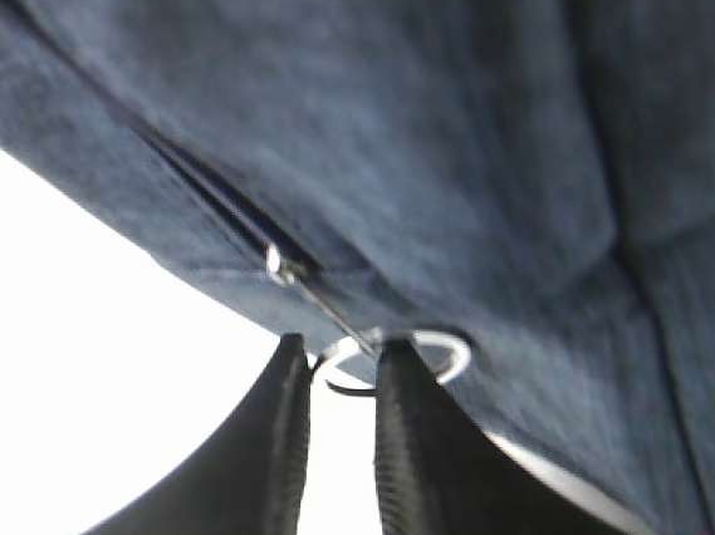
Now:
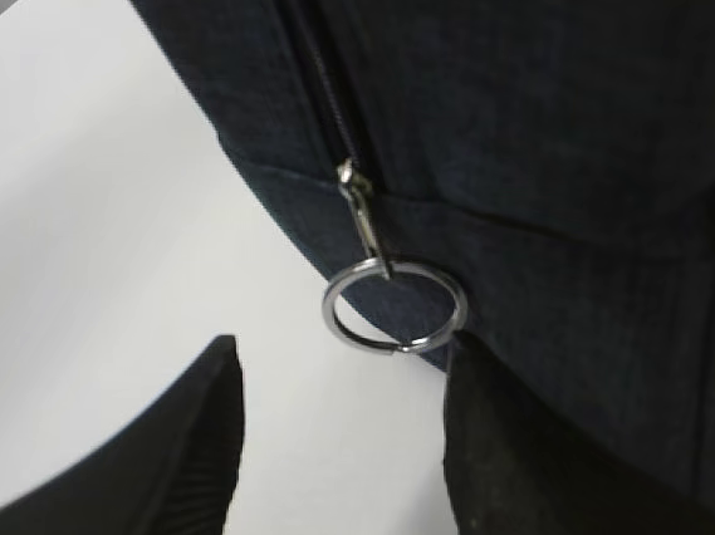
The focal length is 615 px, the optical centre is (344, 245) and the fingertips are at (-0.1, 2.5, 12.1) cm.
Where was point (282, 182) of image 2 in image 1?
[222, 281]
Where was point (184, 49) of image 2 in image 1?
[83, 191]
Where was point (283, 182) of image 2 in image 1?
[223, 281]
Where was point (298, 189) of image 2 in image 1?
[238, 284]
